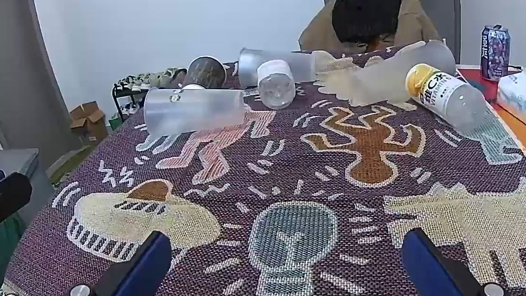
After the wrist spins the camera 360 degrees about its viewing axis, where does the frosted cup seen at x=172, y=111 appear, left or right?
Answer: Left
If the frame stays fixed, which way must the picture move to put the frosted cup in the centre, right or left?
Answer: Right
